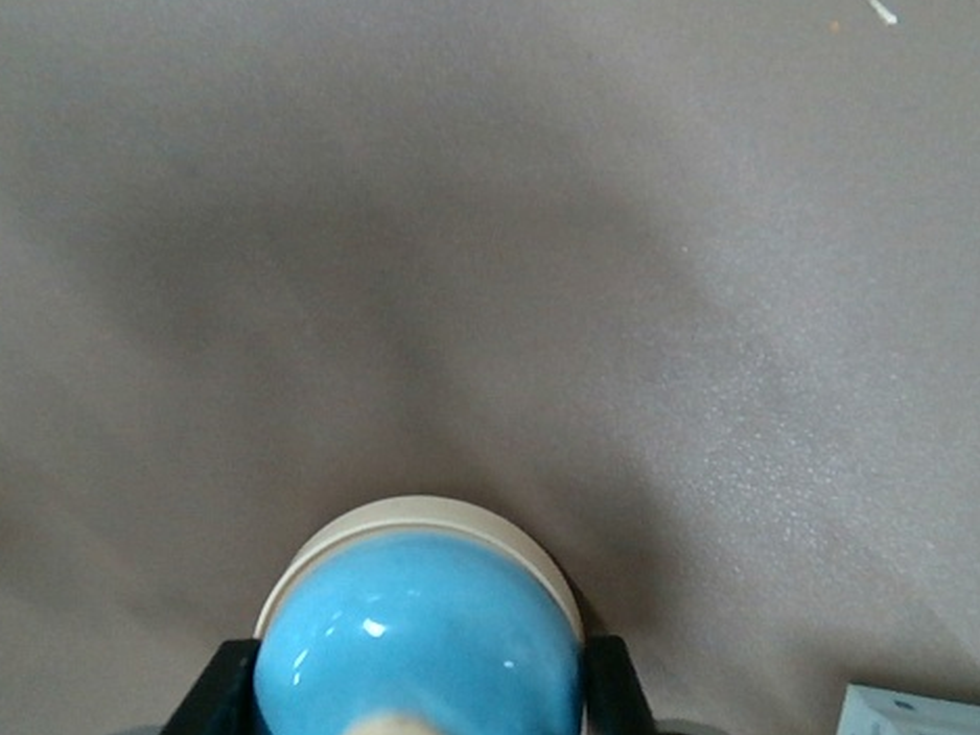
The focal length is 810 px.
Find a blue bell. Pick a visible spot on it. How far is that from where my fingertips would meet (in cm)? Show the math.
Where the fingertips would meet: at (422, 671), depth ≈ 16.4 cm
Blue bell: at (416, 706), depth ≈ 12.2 cm
Forward = object depth − fingertip depth = 12.2 − 16.4 = -4.2 cm
Right of the fingertips ≈ 0.2 cm
Down from the fingertips ≈ -1.0 cm
Distance = √(forward² + right² + down²) = √((-4.2)² + 0.2² + (-1.0)²) = 4.3 cm
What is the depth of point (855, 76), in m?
0.14
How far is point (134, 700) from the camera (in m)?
0.17
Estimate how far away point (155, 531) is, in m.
0.16
